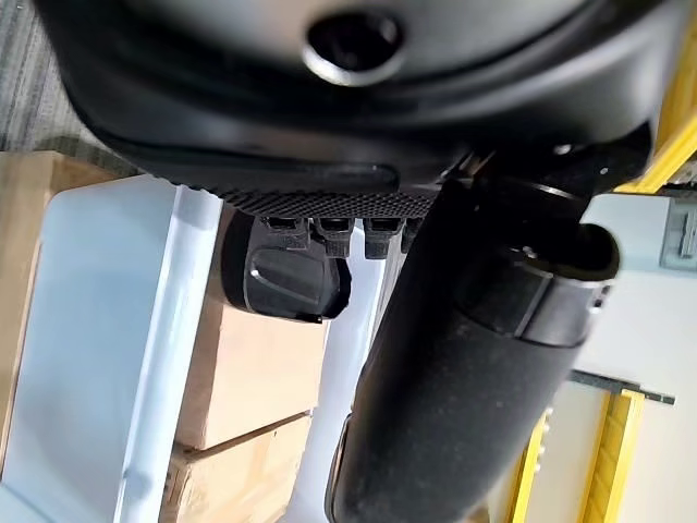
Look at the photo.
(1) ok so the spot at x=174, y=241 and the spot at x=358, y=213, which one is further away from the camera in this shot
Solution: The spot at x=174, y=241
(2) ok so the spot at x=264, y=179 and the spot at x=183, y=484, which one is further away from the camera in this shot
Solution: The spot at x=183, y=484
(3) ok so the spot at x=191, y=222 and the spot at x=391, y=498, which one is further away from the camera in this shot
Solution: The spot at x=191, y=222
